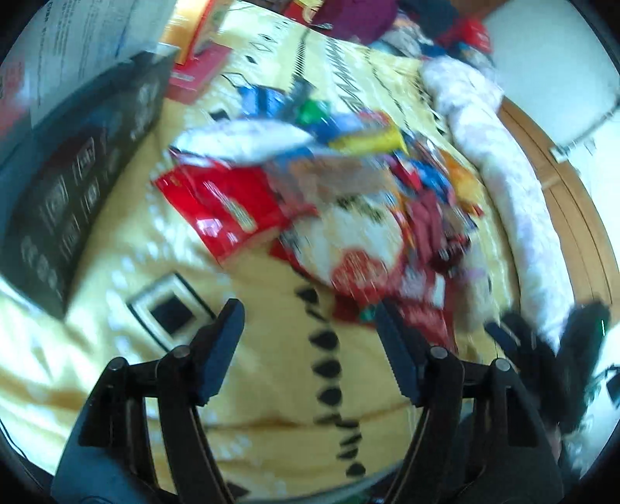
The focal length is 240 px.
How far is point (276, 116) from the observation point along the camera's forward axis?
0.205 metres

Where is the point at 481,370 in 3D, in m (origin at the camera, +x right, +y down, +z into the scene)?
(0.064, 0.046, 0.061)

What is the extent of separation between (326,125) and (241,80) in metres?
0.145

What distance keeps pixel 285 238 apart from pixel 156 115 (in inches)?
6.13

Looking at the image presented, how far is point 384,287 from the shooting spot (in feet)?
0.516

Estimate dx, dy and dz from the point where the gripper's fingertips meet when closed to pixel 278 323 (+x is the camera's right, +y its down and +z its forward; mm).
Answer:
(-16, 10, 3)

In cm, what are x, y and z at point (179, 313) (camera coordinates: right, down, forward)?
(-6.6, 3.5, 10.7)

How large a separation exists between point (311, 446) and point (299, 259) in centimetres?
12.6

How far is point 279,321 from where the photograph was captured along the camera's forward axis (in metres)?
0.135

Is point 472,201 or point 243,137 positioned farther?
point 472,201

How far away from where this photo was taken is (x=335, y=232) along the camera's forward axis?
0.164 meters

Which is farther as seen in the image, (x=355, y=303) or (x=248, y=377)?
(x=355, y=303)

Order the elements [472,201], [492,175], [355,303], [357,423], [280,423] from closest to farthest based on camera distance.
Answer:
[280,423], [357,423], [355,303], [472,201], [492,175]

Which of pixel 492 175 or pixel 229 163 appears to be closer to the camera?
pixel 229 163

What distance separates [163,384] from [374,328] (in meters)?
0.153

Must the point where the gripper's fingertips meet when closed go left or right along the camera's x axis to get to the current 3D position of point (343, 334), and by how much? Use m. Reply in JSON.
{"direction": "right", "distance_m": 0.025}

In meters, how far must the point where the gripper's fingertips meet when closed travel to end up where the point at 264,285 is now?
0.031

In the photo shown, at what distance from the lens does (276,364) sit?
119 mm

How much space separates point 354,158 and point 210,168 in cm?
11.2

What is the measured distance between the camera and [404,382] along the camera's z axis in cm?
7.0

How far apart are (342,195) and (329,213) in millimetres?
16

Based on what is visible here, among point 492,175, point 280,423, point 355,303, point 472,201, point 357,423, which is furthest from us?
point 492,175

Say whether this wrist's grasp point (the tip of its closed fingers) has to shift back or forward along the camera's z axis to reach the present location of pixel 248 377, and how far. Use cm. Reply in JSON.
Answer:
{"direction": "back", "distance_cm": 2.1}

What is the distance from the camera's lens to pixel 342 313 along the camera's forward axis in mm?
163

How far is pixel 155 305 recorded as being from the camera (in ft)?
0.332

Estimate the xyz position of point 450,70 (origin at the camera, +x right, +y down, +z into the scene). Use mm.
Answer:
(655, -798, 706)

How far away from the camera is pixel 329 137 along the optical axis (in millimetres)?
215
